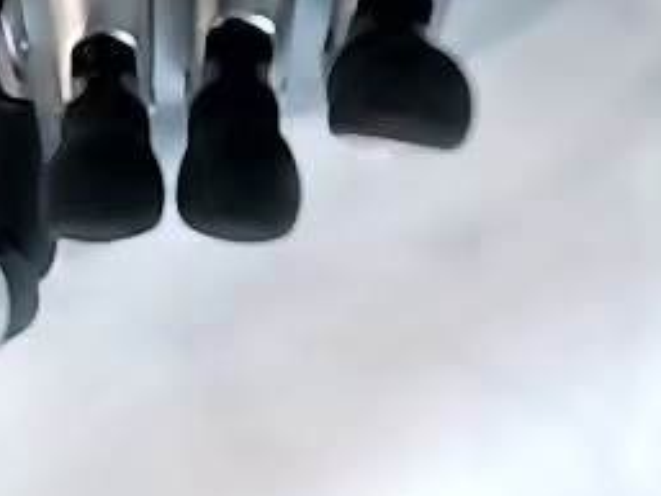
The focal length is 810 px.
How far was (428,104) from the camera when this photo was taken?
0.391ft

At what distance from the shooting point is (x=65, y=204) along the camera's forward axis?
0.358ft

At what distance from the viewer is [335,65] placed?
12.4 centimetres

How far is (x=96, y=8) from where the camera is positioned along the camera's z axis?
0.122 metres

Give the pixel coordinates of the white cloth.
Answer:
(484, 445)

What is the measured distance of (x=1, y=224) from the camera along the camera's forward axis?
0.381 ft
